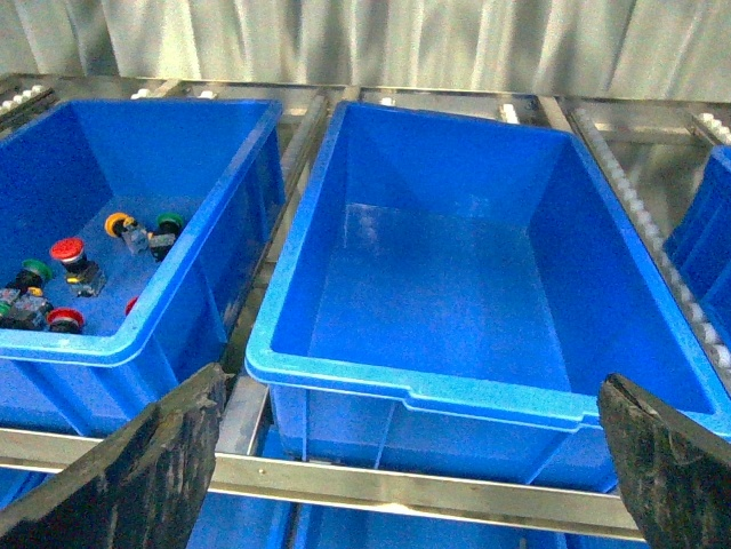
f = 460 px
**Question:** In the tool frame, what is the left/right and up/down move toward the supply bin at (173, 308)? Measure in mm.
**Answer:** left: 172 mm; down: 144 mm

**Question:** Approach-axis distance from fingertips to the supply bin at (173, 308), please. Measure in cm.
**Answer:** 24.7 cm

